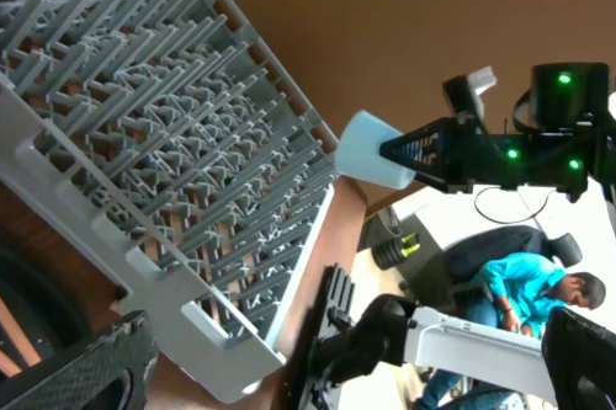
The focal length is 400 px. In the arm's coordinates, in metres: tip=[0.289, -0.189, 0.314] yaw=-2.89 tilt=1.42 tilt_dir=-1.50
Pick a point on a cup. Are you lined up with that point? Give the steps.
Cup: pixel (370, 150)
Spot straight below the gripper: below the image
Error right in the image ≈ 0.138 m
Error up in the image ≈ 0.319 m
Image right, in the arm's axes = (cos(yaw), sin(yaw)) = (cos(-2.89), sin(-2.89)) = (-0.969, -0.249)
Image up, in the arm's axes = (-sin(yaw), cos(yaw)) = (0.249, -0.969)
Move = error right × image right + error up × image up = 0.138 × (-0.969, -0.249) + 0.319 × (0.249, -0.969) = (-0.054, -0.343) m
Target = tip + move = (0.289, -0.189) + (-0.054, -0.343) = (0.235, -0.532) m
Length of the move = √((-0.054)² + (-0.343)²) = 0.347 m
Lined up (within 0.02 m)? 0.347 ≥ 0.02, so no
